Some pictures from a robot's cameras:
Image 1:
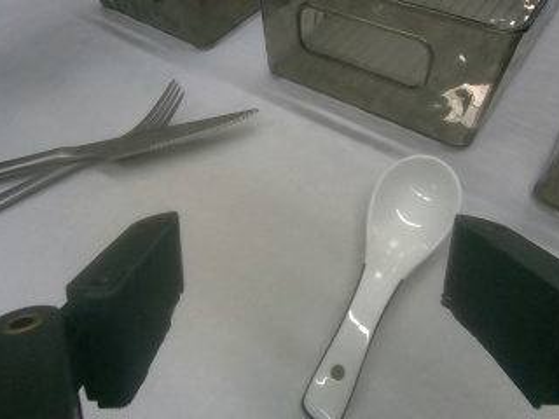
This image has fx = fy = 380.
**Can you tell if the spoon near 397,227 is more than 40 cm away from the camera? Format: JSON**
{"estimate": false}

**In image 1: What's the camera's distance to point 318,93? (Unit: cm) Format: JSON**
{"estimate_cm": 26.5}

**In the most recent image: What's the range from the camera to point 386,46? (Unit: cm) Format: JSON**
{"estimate_cm": 20.9}

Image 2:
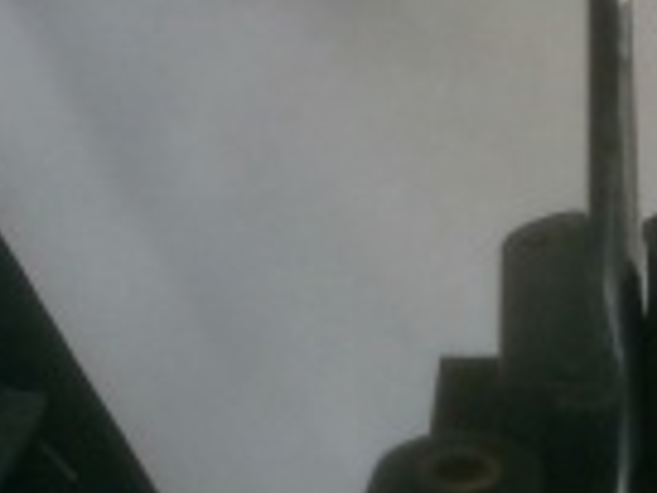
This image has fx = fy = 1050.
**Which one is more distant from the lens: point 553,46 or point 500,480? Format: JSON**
{"estimate": "point 553,46"}

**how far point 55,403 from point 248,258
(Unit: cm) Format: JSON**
{"estimate_cm": 9.4}

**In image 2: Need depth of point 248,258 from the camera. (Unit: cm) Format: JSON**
{"estimate_cm": 18.7}

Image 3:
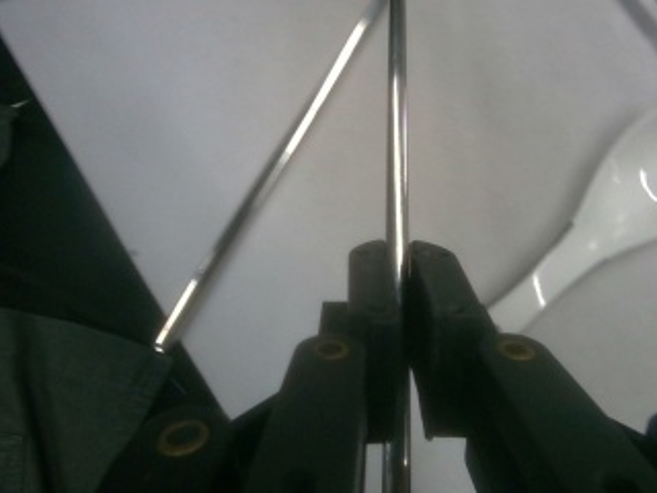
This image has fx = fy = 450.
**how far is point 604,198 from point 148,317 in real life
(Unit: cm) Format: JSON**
{"estimate_cm": 22.7}

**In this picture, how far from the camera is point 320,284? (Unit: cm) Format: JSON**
{"estimate_cm": 17.9}

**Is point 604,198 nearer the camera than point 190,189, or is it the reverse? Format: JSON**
{"estimate": "point 604,198"}

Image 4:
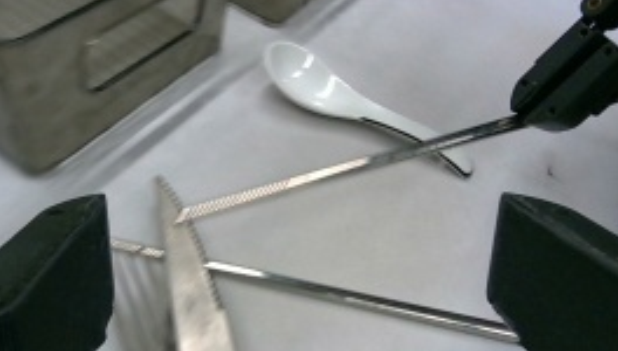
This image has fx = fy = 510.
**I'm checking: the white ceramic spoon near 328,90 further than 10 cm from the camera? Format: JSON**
{"estimate": true}

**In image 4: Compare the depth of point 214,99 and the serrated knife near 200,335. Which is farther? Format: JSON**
{"estimate": "point 214,99"}

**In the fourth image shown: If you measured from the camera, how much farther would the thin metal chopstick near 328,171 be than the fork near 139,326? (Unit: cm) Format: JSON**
{"estimate_cm": 8.1}

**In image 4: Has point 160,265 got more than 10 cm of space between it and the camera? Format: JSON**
{"estimate": true}

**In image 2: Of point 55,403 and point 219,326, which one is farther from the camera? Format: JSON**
{"estimate": "point 55,403"}

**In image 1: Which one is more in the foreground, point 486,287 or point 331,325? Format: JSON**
{"estimate": "point 486,287"}

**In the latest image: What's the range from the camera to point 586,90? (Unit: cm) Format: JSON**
{"estimate_cm": 19.8}

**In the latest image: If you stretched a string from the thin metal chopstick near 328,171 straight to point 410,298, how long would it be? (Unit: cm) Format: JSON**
{"estimate_cm": 7.8}

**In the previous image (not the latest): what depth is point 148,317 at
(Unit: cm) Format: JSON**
{"estimate_cm": 25.0}

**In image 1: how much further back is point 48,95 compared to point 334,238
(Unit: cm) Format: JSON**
{"estimate_cm": 8.9}

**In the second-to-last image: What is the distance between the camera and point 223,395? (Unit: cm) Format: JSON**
{"estimate_cm": 17.9}

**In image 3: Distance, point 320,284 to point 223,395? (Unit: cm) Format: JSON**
{"estimate_cm": 5.9}

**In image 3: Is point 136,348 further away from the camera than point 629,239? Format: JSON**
{"estimate": true}

